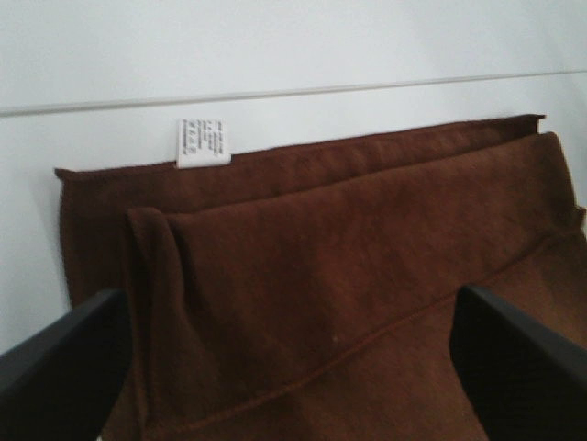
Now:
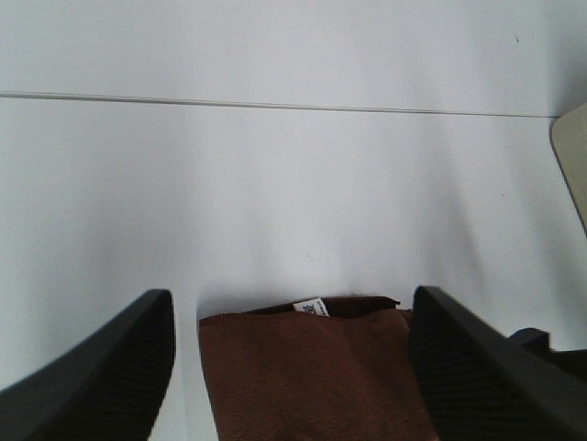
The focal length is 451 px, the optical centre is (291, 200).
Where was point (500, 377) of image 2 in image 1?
on the gripper
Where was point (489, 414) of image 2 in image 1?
on the gripper
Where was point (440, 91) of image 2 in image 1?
[505, 51]
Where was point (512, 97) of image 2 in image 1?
[575, 51]
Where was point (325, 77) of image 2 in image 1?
[382, 47]
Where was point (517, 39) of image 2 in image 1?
out of view
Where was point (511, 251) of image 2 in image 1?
out of view
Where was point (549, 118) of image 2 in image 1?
out of view
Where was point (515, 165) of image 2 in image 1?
out of view
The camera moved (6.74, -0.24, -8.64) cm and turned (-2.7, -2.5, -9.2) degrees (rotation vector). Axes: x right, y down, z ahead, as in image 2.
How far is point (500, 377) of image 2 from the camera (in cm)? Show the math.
Same point in image 1: it moves with the camera, so can't triangulate
Depth by eye ≈ 7.7 cm
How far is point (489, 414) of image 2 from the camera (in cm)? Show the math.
Same point in image 1: it moves with the camera, so can't triangulate
Depth by eye ≈ 8.1 cm
